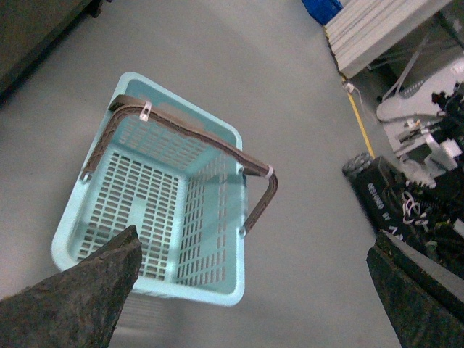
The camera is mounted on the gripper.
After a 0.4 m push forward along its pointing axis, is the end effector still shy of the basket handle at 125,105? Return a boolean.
False
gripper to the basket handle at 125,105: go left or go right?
For the basket handle at 125,105, it's left.
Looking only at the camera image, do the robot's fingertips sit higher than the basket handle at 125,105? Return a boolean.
False.
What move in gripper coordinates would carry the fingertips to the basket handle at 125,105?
Go 0.143 m left, 0.035 m down and 0.279 m forward.
